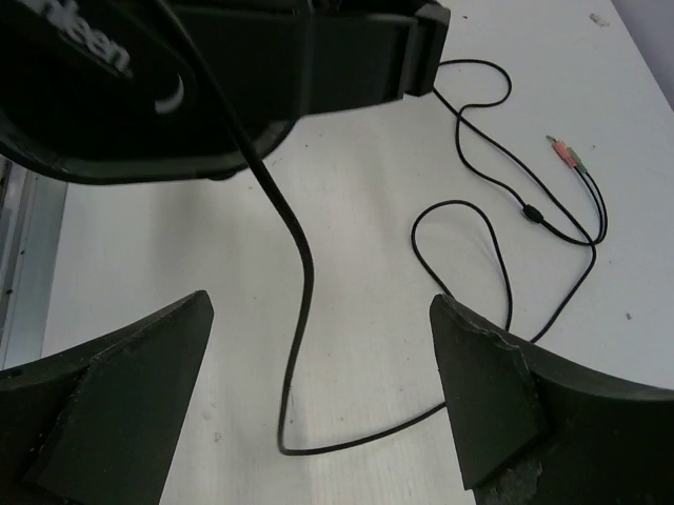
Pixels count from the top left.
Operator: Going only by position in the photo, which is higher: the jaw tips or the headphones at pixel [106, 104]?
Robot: the headphones at pixel [106, 104]
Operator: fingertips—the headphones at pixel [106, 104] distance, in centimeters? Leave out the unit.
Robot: 9.0
